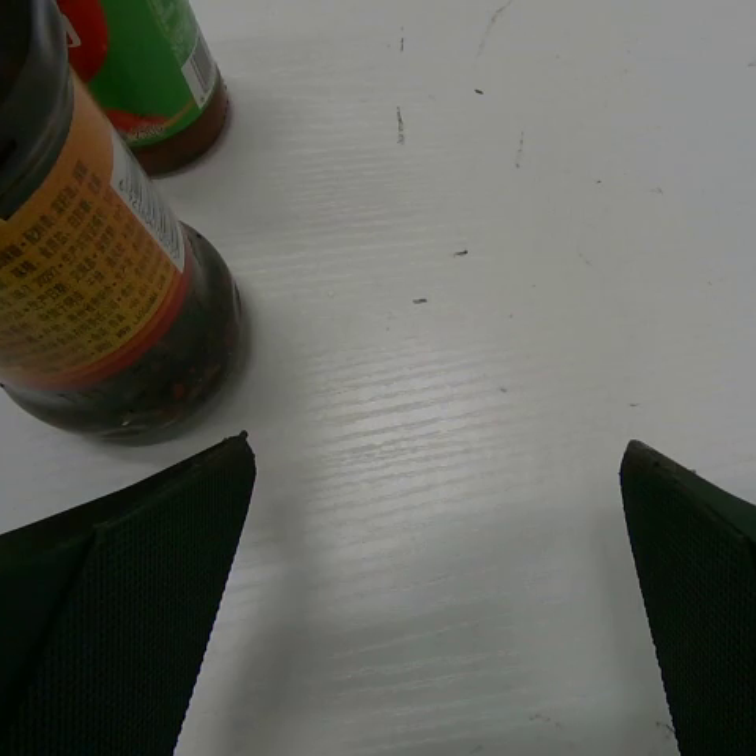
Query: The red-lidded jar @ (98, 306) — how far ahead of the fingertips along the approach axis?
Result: around 0.8 centimeters
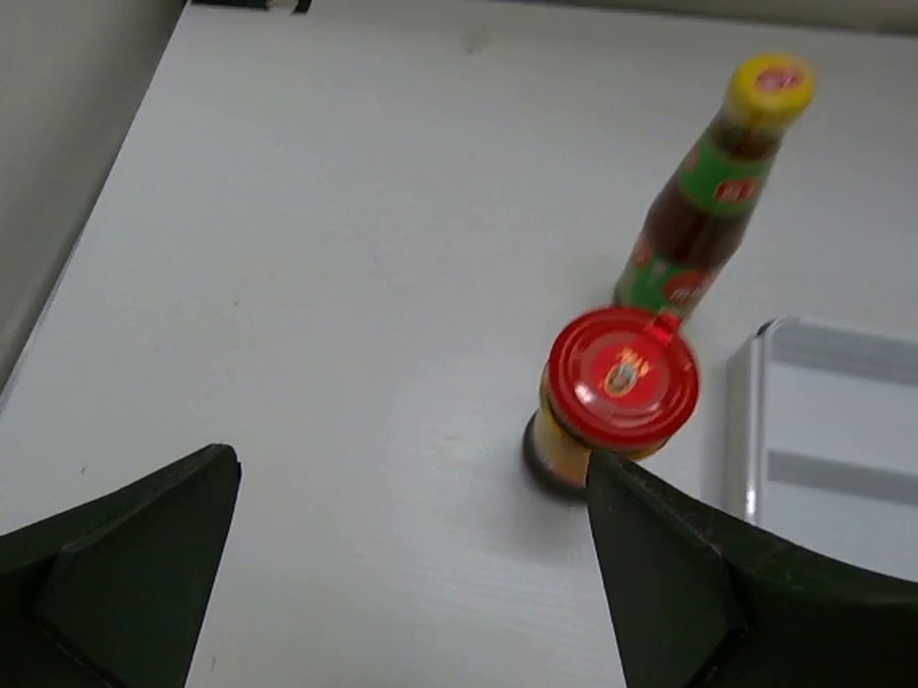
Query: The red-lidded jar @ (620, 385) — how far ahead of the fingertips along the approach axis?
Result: around 9.0 centimeters
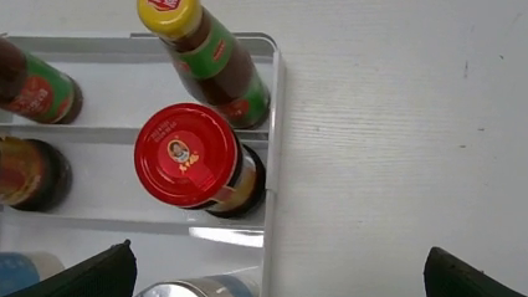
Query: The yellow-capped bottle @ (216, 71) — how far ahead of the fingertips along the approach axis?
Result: around 18.4 centimeters
